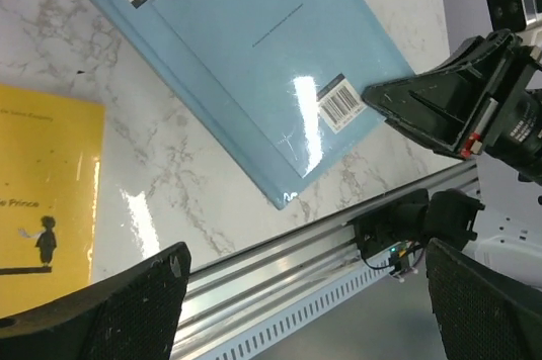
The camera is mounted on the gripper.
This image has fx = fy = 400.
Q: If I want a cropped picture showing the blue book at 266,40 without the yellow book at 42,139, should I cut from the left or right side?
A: left
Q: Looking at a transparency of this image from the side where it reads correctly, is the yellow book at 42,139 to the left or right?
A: left
